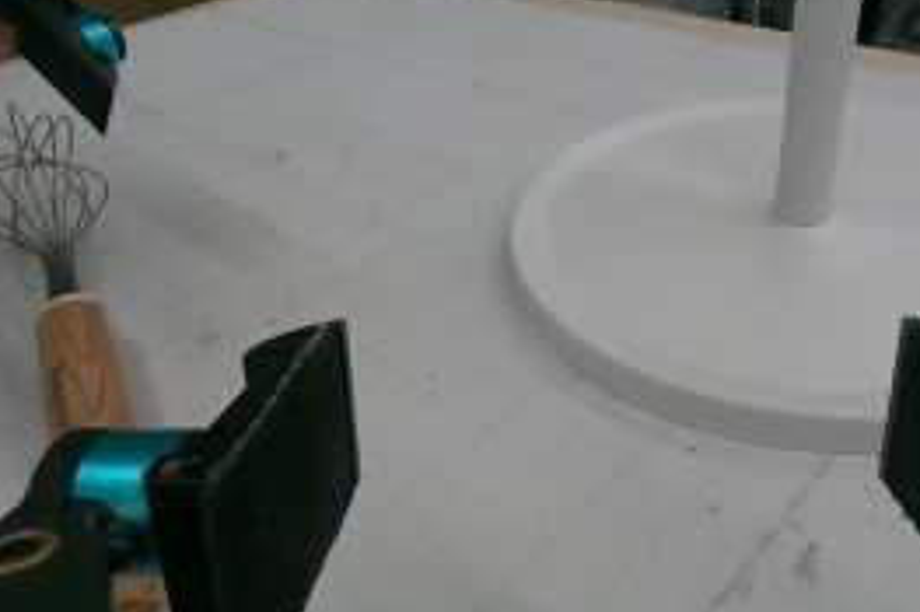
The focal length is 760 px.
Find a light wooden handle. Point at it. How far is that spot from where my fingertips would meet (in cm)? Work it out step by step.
Where the fingertips would meet: pixel (601, 382), depth ≈ 11.2 cm
Light wooden handle: pixel (85, 396), depth ≈ 20.5 cm
Ahead = object depth - fingertip depth = 20.5 - 11.2 = 9.3 cm
Right of the fingertips ≈ -13.2 cm
Down from the fingertips ≈ 0.9 cm
Distance = sqrt(ahead^2 + right^2 + down^2) = sqrt(9.3^2 + (-13.2)^2 + 0.9^2) = 16.2 cm
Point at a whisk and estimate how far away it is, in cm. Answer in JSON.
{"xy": [26, 197], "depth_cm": 35.8}
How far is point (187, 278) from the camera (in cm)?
28.9
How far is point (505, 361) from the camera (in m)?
0.24
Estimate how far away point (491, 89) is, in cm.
41.5
